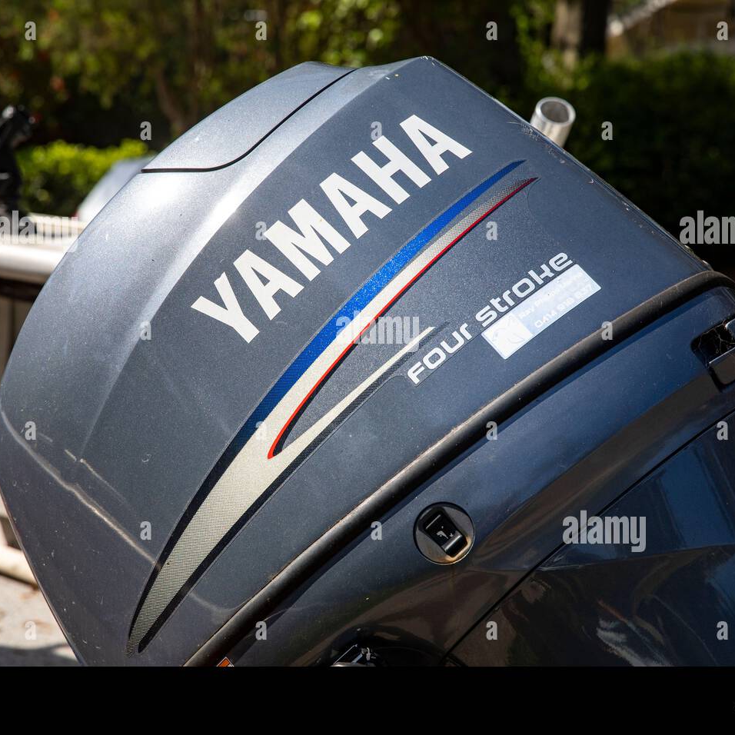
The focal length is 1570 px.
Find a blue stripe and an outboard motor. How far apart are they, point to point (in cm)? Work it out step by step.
Blue stripe: pixel (364, 299), depth ≈ 138.6 cm
Outboard motor: pixel (398, 406), depth ≈ 134.6 cm
Difference across the image ≈ 9.8 cm
Depth difference = 138.6 − 134.6 = 4.0 cm
Straight-line distance = √(difference across the image² + depth difference²) = √(9.8² + 4.0²) = 10.6 cm
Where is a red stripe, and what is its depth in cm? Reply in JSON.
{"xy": [387, 307], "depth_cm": 138.3}
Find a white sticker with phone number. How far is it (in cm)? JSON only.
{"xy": [540, 311], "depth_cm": 137.1}
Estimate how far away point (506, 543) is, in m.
1.307
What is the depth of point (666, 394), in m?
1.336
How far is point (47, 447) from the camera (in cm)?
145.6
